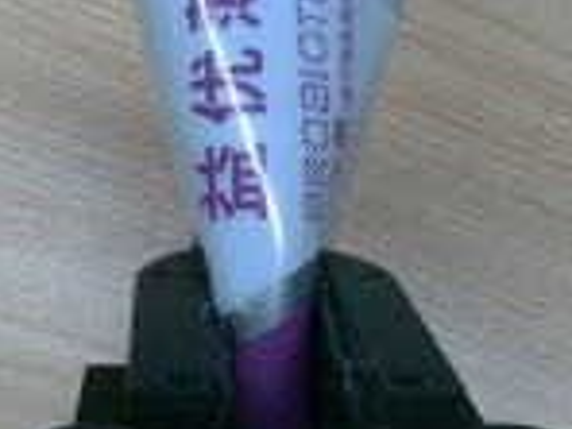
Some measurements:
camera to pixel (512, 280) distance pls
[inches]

Looks like 6.7 in.

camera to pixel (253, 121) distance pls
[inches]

Looks like 3.4 in.

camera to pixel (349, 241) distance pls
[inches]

Looks like 6.7 in.

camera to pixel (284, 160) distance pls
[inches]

Looks like 3.5 in.

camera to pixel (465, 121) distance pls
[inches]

Looks like 7.1 in.

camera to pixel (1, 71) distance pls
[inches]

Looks like 6.9 in.

